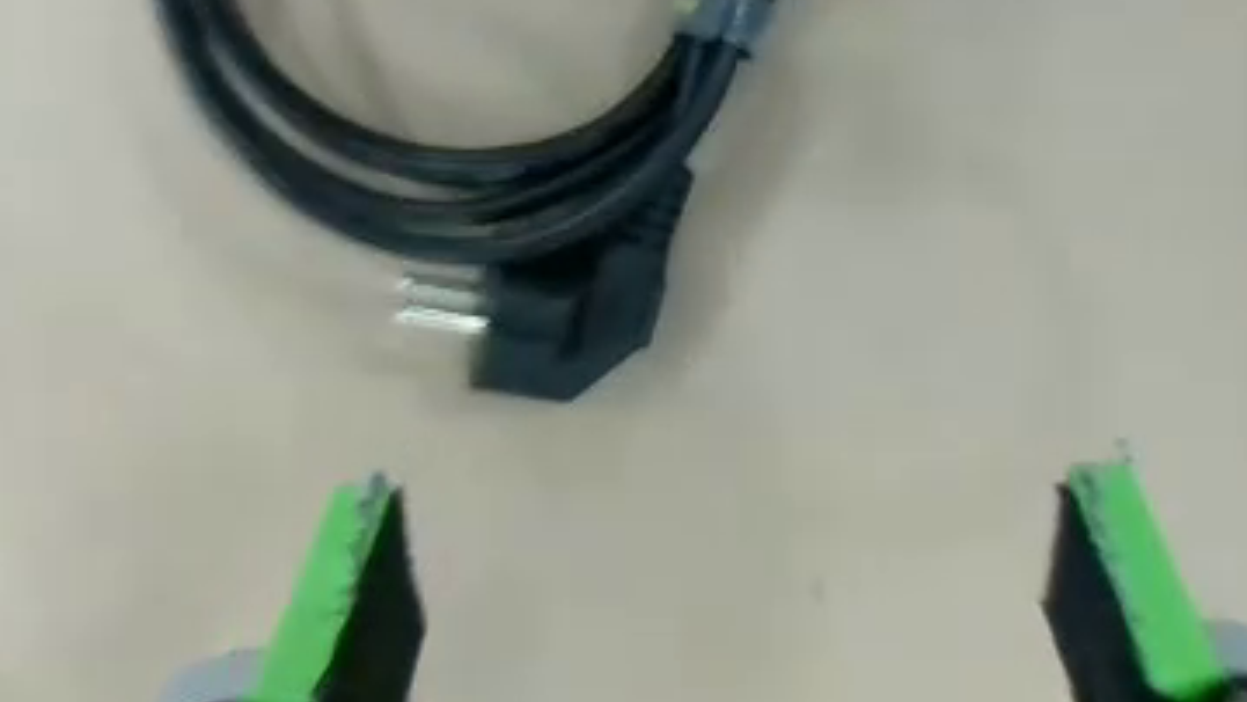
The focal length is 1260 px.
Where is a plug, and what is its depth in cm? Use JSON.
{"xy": [571, 314], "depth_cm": 27.6}
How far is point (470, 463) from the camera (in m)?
0.299
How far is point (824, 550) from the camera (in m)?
0.294
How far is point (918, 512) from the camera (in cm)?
29.1
